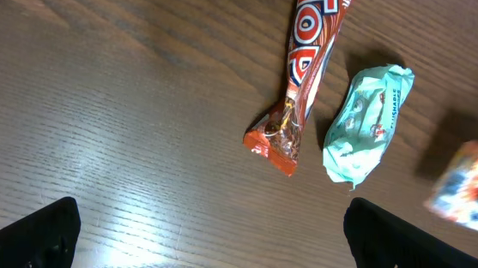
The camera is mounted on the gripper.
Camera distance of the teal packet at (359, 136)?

The camera is 24.2 cm from the teal packet at (359, 136).

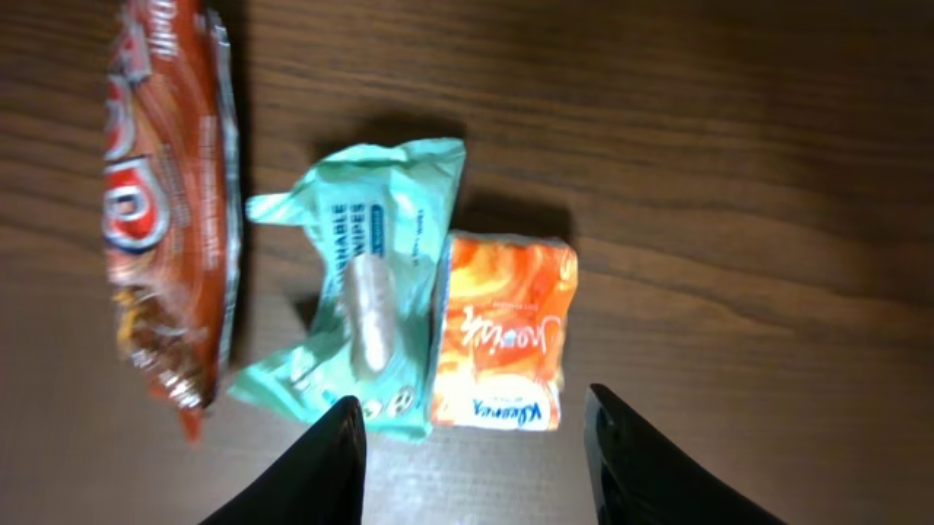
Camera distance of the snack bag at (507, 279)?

The camera is 17.3 cm from the snack bag at (507, 279).

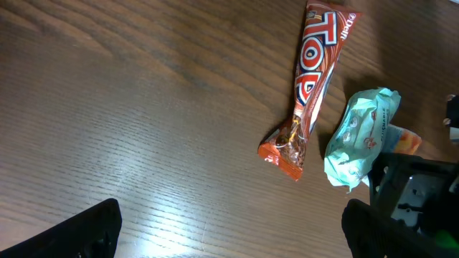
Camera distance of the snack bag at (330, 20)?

The camera is 21.4 cm from the snack bag at (330, 20).

